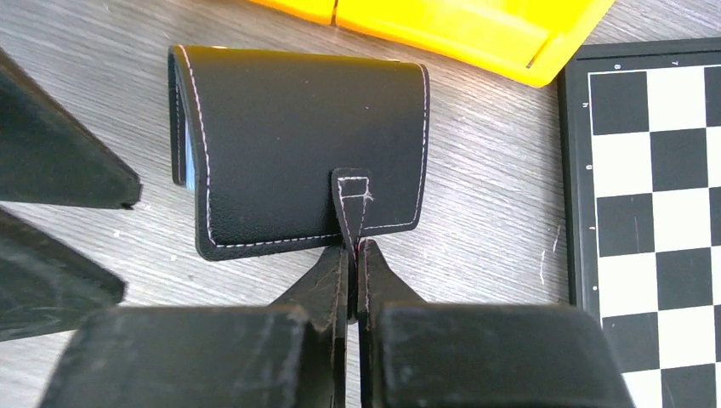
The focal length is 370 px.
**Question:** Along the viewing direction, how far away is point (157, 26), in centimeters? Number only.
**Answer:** 20.7

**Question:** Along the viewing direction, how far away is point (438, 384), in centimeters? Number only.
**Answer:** 3.0

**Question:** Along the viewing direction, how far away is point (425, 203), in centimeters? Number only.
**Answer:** 22.5

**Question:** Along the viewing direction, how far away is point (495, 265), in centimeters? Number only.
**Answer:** 23.0

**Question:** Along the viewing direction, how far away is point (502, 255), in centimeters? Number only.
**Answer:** 23.0

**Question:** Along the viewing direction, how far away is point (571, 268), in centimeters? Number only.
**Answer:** 21.9

